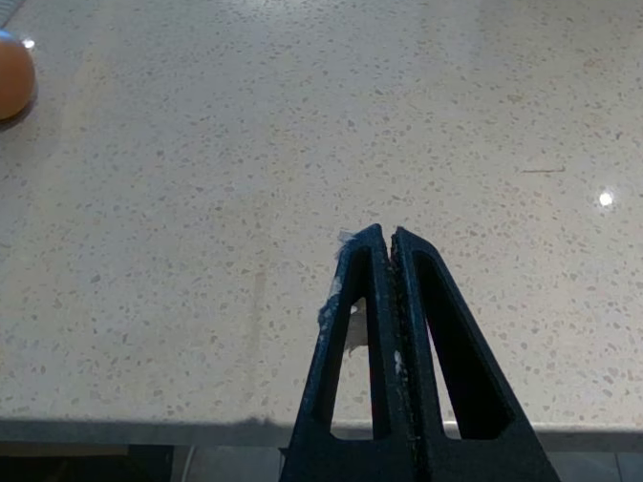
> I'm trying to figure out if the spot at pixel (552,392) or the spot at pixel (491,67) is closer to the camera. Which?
The spot at pixel (552,392)
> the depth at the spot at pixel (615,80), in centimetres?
About 40.3 cm
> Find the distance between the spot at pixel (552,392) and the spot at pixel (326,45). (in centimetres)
About 26.8 cm
